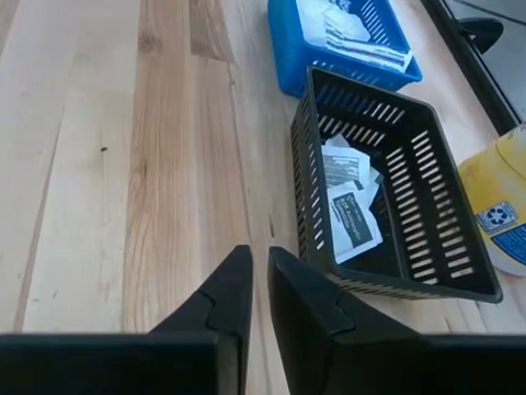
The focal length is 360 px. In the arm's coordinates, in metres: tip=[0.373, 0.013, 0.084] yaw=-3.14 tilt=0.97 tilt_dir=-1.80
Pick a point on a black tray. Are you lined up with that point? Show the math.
Black tray: at (390, 209)
Where the gripper would land if lowered vertically: (190, 328)
Offset right in the image ≈ 0.150 m
Offset up in the image ≈ 0.098 m
Image right, in the arm's axes = (cos(yaw), sin(yaw)) = (cos(-3.14), sin(-3.14)) = (-1.000, -0.002)
Image up, in the arm's axes = (-sin(yaw), cos(yaw)) = (0.002, -1.000)
Move = offset right * image right + offset up * image up = 0.150 * (-1.000, -0.002) + 0.098 * (0.002, -1.000) = (-0.150, -0.098) m
Target = tip + move = (0.373, 0.013) + (-0.150, -0.098) = (0.223, -0.085) m
Distance to move = sqrt((-0.150)^2 + (-0.098)^2) = 0.179 m
Lined up (within 0.02 m)? 0.179 >= 0.02, so no
